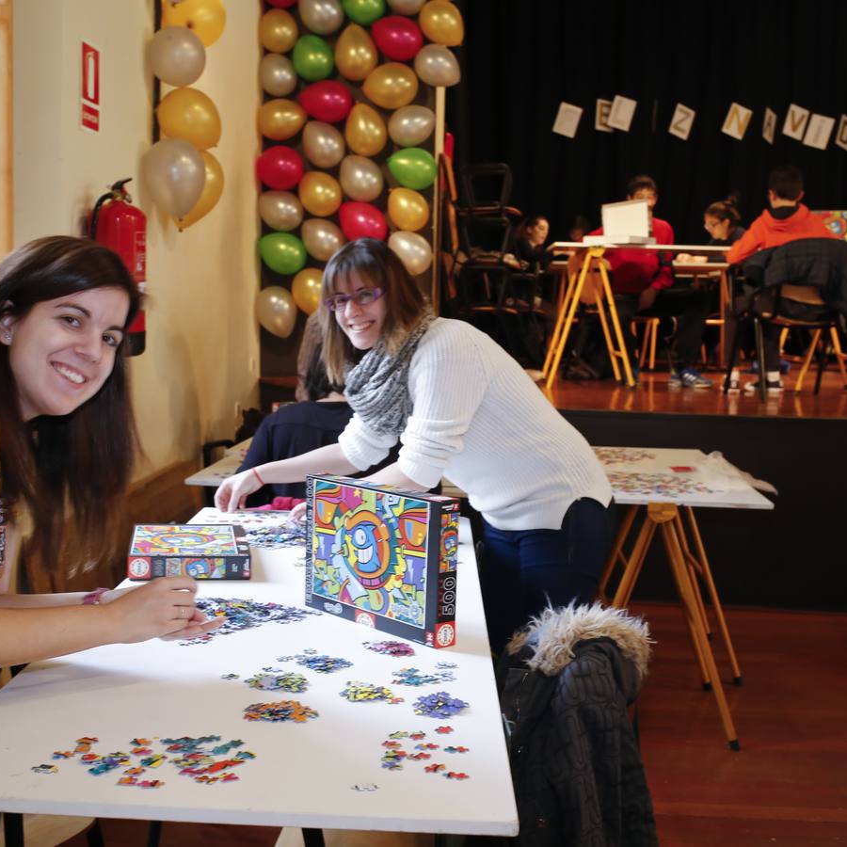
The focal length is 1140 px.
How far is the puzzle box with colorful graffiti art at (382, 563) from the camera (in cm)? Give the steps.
Edges: (310, 477), (454, 644)
Real span ≈ 32.7 cm
Apparent span = √((454 - 310)² + (644 - 477)²) = 221 px
Distance from the camera = focal length × real span / apparent span = 1140 × 32.7 / 221 = 168.7 cm
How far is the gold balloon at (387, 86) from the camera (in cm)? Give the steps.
Edges: (361, 86), (419, 86)
Real span ≈ 29.1 cm
Apparent span = 419 - 361 = 58 px
Distance from the camera = focal length × real span / apparent span = 1140 × 29.1 / 58 = 572.0 cm
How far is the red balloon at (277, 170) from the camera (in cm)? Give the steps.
Edges: (255, 167), (304, 167)
Real span ≈ 24.6 cm
Apparent span = 304 - 255 = 49 px
Distance from the camera = focal length × real span / apparent span = 1140 × 24.6 / 49 = 572.3 cm
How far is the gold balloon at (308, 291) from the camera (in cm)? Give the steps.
Edges: (310, 267), (305, 314)
Real span ≈ 23.7 cm
Apparent span = √((310 - 305)² + (314 - 267)²) = 47 px
Distance from the camera = focal length × real span / apparent span = 1140 × 23.7 / 47 = 574.9 cm
